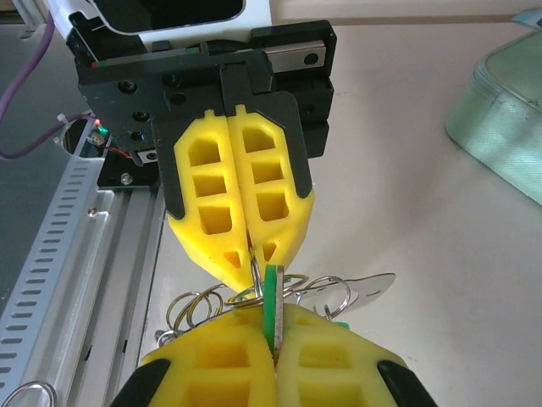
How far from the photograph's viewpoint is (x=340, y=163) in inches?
15.69

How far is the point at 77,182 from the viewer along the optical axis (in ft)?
1.264

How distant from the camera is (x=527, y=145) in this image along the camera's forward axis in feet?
1.114

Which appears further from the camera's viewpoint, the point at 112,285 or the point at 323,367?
the point at 112,285

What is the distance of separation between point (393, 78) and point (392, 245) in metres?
0.287

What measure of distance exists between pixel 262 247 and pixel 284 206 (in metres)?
0.016

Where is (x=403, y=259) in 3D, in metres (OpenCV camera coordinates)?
(0.132, 0.054, 0.325)

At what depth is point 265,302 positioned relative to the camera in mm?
81

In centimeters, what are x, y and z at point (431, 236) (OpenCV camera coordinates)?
(16.6, 3.4, 33.9)

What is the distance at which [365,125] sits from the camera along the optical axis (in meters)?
0.436

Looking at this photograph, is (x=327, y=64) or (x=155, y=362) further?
(x=327, y=64)

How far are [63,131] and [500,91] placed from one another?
520mm

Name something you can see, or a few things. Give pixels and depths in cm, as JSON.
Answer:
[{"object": "key", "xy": [272, 292], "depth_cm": 8.2}]

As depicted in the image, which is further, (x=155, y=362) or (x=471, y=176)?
(x=471, y=176)

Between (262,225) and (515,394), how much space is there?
281 mm

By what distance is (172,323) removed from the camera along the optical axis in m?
0.292

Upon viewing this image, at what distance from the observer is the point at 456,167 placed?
1.287 ft

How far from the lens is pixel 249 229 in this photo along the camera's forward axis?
0.365 feet
